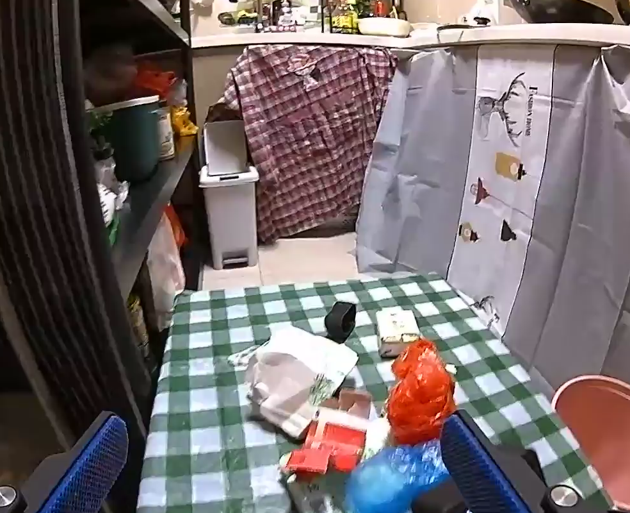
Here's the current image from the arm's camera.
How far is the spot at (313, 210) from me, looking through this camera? roughly 156.9 centimetres
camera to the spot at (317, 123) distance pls roughly 142.7 centimetres
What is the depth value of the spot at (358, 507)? roughly 25.3 centimetres
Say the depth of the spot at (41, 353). roughly 34.3 centimetres
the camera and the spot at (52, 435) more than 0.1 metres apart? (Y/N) Y
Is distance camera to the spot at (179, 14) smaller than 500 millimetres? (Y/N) N
